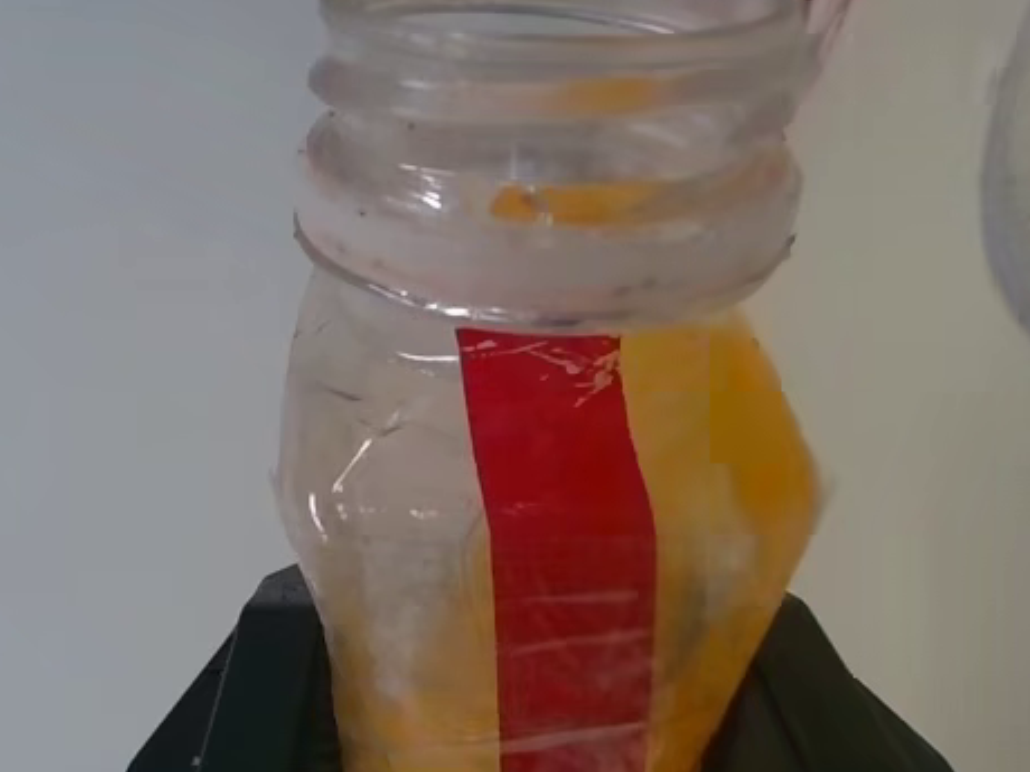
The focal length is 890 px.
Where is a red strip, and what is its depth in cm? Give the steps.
Pixel: (585, 676)
Edges: (499, 684), (651, 679)
Size in pixels = √((651 - 499)² + (684 - 679)²) = 152 px
Real size ≈ 1.1 cm
Distance = focal length · real size / size in pixels = 890 · 1.1 / 152 = 6.4 cm
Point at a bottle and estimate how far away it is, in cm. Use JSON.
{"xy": [549, 482], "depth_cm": 7.6}
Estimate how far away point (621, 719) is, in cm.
6.8
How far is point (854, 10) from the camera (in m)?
0.419
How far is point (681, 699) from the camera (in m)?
0.068
